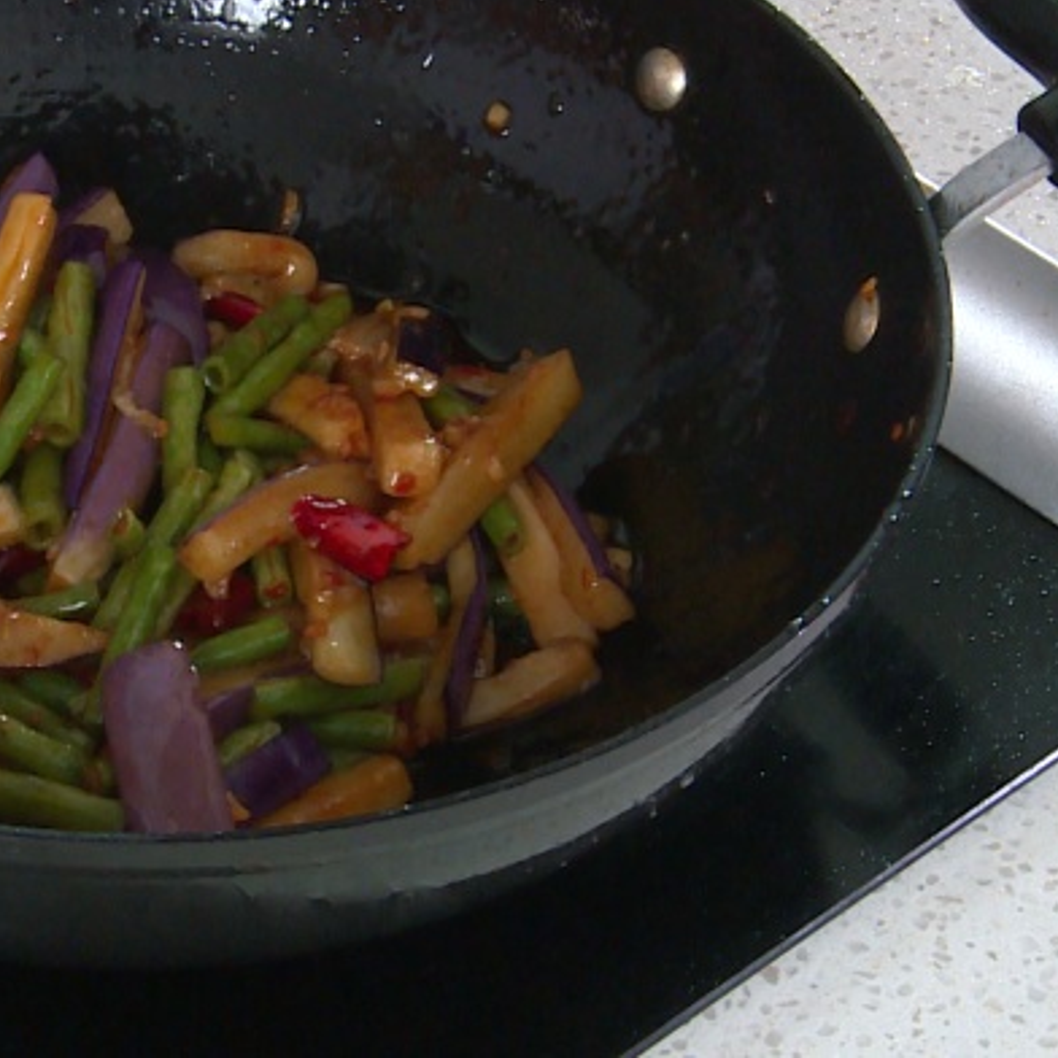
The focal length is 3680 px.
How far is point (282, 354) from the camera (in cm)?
78.6
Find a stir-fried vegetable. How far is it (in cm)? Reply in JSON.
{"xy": [112, 530], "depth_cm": 75.4}
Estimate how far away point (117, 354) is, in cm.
78.0
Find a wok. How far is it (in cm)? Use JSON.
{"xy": [209, 120], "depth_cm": 83.1}
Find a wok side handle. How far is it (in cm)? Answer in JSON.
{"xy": [1005, 4], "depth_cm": 73.0}
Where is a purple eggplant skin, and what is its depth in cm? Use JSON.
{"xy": [120, 465], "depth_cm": 76.5}
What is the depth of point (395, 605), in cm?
74.5
